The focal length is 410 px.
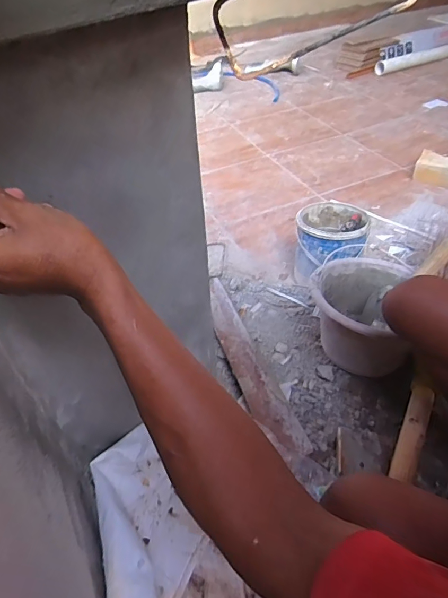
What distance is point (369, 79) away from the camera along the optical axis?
6.943 ft

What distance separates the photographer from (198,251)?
0.502 meters

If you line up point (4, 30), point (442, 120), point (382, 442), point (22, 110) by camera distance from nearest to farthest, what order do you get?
point (4, 30) < point (22, 110) < point (382, 442) < point (442, 120)

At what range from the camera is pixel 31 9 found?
0.263m

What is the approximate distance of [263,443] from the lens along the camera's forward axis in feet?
1.027

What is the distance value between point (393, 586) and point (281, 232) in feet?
3.686

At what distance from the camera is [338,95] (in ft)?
6.623

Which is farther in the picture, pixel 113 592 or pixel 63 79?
pixel 113 592

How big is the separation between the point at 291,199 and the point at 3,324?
3.856ft

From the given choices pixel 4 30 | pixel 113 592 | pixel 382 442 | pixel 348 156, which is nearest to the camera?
pixel 4 30

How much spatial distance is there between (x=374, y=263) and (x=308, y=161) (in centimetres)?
89.2

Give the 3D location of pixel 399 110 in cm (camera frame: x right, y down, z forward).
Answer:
(80.5, -86.7, 184.5)

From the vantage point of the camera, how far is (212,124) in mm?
1895

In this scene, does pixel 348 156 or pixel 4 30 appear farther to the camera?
pixel 348 156

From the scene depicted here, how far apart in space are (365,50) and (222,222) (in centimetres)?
158.1

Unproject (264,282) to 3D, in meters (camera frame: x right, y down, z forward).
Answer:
(0.111, -0.048, 1.131)

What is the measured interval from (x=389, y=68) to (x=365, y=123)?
639mm

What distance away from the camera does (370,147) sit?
63.94 inches

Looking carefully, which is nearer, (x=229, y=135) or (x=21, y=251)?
(x=21, y=251)

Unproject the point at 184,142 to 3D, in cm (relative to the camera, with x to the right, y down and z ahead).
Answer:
(-4.0, -15.9, 40.4)

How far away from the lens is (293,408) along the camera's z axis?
0.769m

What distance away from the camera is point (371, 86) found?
6.798 feet

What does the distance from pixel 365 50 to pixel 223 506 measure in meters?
2.542
